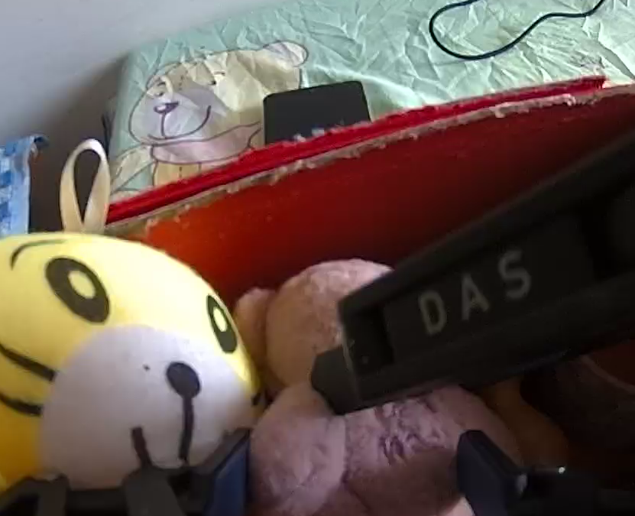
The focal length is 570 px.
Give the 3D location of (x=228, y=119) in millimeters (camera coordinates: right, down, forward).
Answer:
(-66, -102, 409)

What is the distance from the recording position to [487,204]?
20.8 cm

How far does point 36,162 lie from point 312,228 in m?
0.40

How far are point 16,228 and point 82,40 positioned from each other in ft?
0.71

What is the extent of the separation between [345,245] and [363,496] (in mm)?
94

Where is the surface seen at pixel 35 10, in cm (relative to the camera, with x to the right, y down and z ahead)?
(-27.8, -24.4, 47.0)

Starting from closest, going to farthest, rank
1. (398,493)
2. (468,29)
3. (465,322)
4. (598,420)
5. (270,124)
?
1. (465,322)
2. (398,493)
3. (598,420)
4. (270,124)
5. (468,29)

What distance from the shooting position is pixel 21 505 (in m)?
0.08

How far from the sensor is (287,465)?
0.436ft

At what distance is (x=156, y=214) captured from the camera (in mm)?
177

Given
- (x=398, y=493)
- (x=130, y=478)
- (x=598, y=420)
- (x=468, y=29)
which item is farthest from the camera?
(x=468, y=29)

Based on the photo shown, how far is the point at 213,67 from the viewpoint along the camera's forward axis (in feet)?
1.52

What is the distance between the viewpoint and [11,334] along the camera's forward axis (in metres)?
0.11

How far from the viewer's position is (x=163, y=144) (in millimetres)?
410

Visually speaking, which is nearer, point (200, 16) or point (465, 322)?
point (465, 322)

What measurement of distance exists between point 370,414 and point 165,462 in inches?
2.36

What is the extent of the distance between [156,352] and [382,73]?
0.34m

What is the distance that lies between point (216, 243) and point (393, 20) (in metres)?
0.36

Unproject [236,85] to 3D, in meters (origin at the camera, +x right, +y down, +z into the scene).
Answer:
(-0.066, -0.139, 0.441)

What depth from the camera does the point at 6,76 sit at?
1.675 feet

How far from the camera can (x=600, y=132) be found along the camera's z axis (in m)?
0.19

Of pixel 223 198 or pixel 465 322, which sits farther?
pixel 223 198

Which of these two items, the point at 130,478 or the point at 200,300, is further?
the point at 200,300
